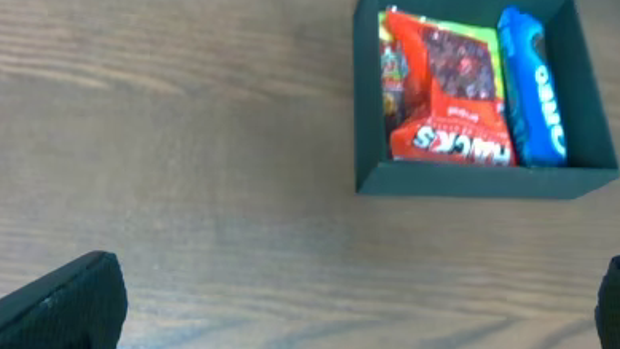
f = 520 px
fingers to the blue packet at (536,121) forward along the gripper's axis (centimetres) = 32.9
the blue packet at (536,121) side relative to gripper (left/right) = right
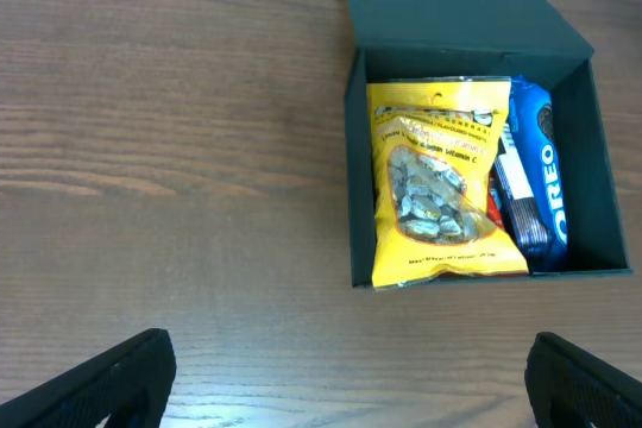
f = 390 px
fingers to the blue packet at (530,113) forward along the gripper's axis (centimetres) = 27.0
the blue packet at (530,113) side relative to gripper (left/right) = right
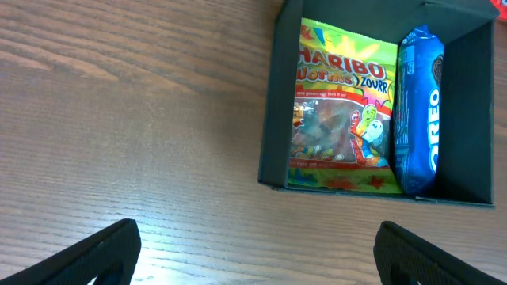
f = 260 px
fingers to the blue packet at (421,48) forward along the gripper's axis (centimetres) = 21.3
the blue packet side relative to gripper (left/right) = right
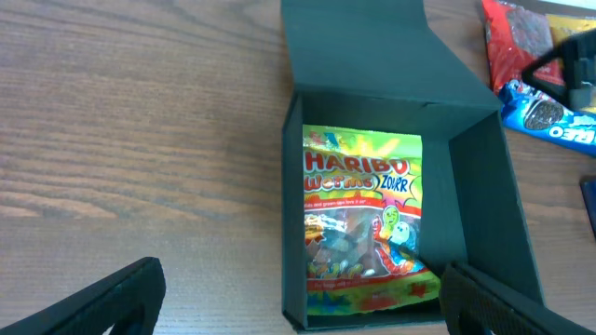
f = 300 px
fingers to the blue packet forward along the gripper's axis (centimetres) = 26.6
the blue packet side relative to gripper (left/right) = right
